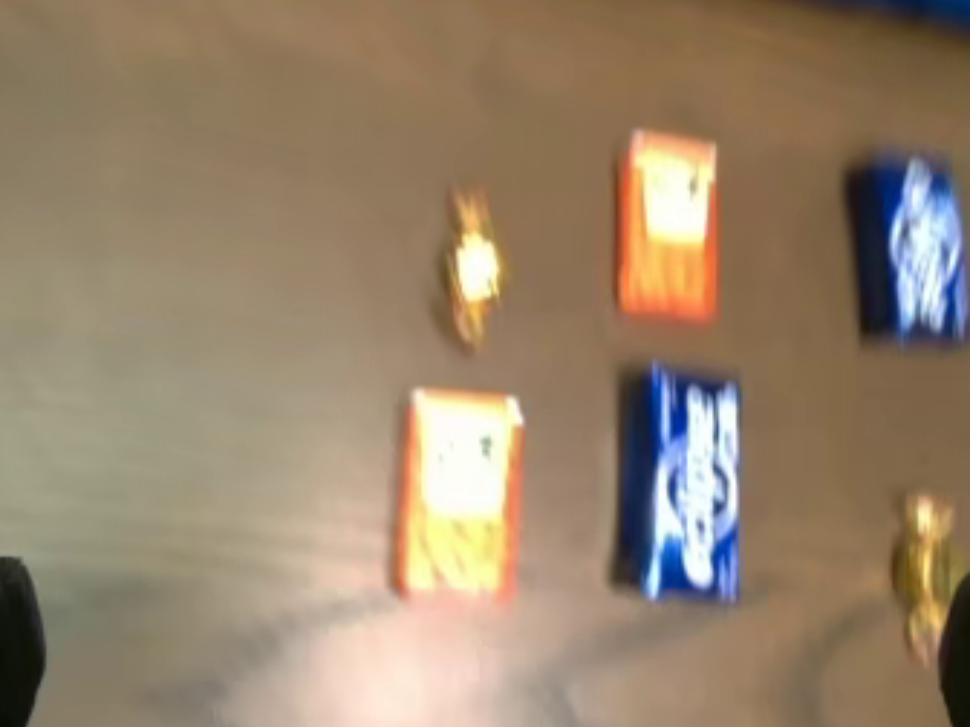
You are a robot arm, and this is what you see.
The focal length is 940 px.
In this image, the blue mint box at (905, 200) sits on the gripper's right.
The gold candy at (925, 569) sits 33.9 cm from the gripper's fingertips.
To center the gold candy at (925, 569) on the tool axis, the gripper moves 16.7 cm right and 19.5 cm down.
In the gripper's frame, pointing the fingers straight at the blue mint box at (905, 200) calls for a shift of 16.4 cm right and 7.2 cm down.
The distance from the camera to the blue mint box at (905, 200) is 39.5 cm.
